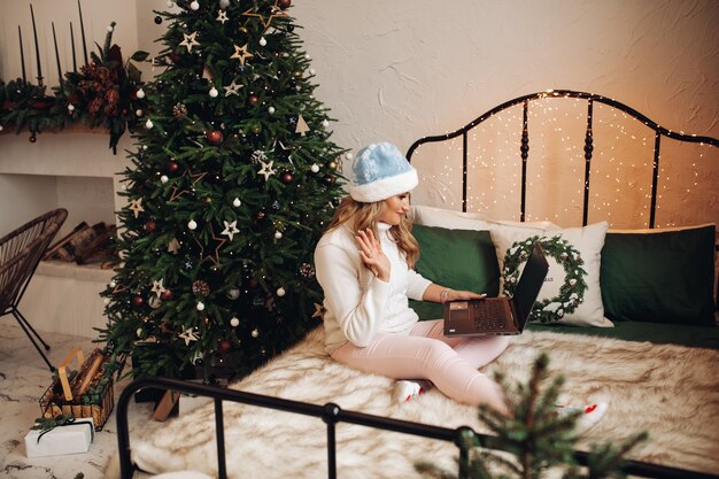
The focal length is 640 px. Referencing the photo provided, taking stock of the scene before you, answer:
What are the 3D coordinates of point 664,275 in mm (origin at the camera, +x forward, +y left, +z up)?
(2234, -1064, -124)

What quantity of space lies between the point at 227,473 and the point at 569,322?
1.35m

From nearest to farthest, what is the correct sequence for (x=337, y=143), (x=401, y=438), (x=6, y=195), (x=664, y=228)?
(x=401, y=438), (x=664, y=228), (x=337, y=143), (x=6, y=195)

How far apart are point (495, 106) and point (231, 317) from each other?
58.9 inches

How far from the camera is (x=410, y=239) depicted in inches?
84.9

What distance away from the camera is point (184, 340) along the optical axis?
2.57 m

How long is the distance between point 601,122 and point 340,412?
82.4 inches

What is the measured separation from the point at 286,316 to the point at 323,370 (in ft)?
2.44

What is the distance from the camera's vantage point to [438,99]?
301 centimetres

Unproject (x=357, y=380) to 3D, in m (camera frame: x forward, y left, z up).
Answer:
(1.84, 0.00, -0.41)

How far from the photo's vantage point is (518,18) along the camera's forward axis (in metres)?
2.80

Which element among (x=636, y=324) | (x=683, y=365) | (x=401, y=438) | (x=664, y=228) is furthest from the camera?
(x=664, y=228)

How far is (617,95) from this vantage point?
8.84ft

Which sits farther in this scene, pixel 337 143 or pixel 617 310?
pixel 337 143

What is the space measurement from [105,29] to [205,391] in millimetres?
2844

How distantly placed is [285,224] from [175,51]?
79cm

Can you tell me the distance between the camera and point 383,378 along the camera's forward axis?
1870mm

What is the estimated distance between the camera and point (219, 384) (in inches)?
111

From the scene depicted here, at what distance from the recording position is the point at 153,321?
2.60 m

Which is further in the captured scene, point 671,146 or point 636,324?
point 671,146

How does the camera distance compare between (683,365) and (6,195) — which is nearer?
(683,365)

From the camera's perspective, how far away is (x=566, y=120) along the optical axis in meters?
2.79

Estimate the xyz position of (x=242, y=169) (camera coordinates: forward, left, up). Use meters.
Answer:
(2.41, 0.44, 0.26)
